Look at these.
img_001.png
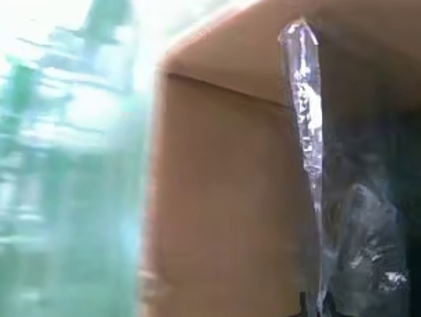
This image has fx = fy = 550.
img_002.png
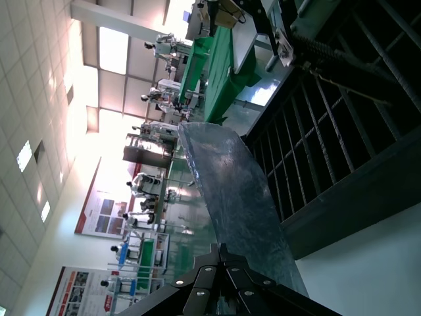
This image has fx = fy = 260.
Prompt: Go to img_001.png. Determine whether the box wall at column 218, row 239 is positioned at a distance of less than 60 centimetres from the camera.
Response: Yes

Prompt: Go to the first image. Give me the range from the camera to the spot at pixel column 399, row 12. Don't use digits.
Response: Twenty centimetres

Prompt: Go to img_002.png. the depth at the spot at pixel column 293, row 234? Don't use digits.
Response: Forty-three centimetres

